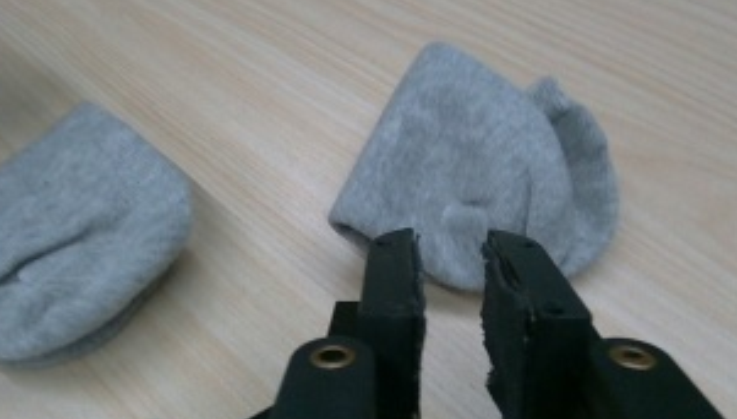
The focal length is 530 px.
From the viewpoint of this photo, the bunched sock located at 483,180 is 16 centimetres away.
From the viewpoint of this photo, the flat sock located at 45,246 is 16 centimetres away.
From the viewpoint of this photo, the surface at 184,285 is 17 centimetres away.
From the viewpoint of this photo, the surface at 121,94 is 22 centimetres away.
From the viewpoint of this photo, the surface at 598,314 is 15 centimetres away.
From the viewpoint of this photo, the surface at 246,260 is 17 centimetres away.
